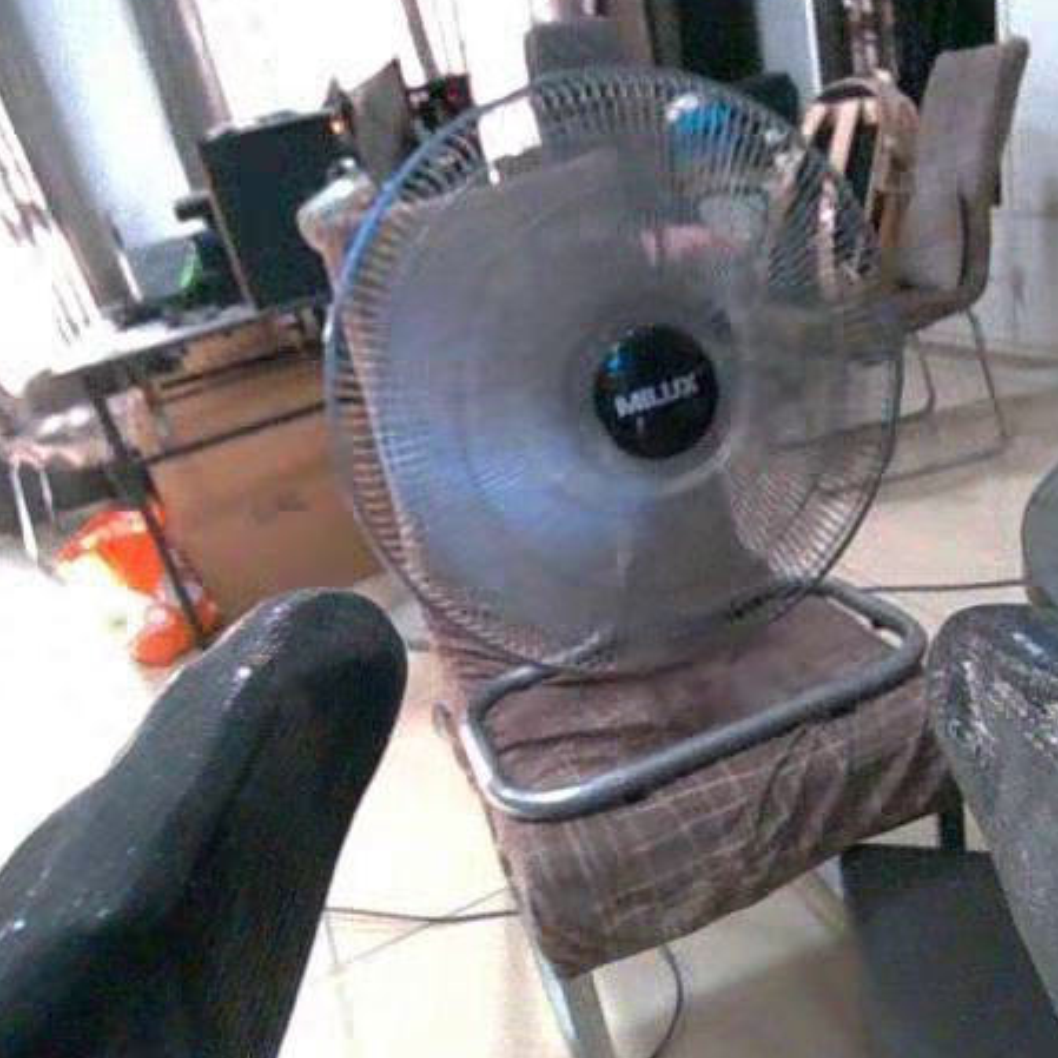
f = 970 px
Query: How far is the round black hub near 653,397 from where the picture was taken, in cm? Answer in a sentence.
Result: Relative to the camera, the round black hub near 653,397 sits at a depth of 69.1cm.
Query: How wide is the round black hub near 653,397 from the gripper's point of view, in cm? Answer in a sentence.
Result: In reality, the round black hub near 653,397 is 9.3cm wide.
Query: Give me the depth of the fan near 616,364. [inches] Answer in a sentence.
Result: The fan near 616,364 appears at a camera distance of 27.1in.
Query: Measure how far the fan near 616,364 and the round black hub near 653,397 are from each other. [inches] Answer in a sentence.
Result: The fan near 616,364 and the round black hub near 653,397 sit about 1.4in from each other.
